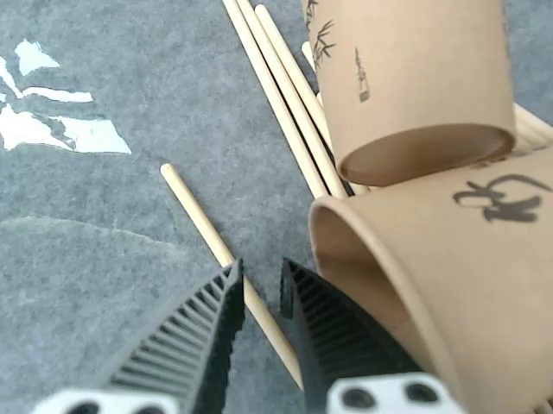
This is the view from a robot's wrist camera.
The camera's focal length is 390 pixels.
the spot at (502, 120)/the lone chopstick at pixel (207, 234) farther from lens	lone chopstick at pixel (207, 234)
estimated depth of the spot at (503, 155) (centimetres)	11.9
estimated depth of the spot at (393, 71) (centimetres)	10.5
greater camera distance (the spot at (404, 232), the spot at (520, 83))	spot at (520, 83)
